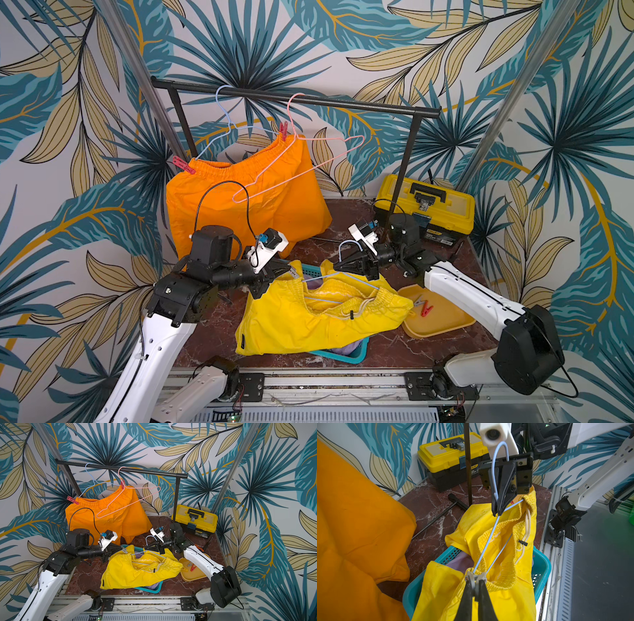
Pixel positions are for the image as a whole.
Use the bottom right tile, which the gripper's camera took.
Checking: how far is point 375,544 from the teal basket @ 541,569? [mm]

Straight line: 507 mm.

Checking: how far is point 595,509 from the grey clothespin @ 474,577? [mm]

Straight line: 824 mm.

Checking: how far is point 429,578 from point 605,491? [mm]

Straight line: 552 mm.

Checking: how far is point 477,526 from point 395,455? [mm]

Straight line: 527 mm.

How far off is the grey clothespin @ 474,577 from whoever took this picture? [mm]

I'd estimate 99 mm.

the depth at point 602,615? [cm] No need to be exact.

The depth is 35 cm.

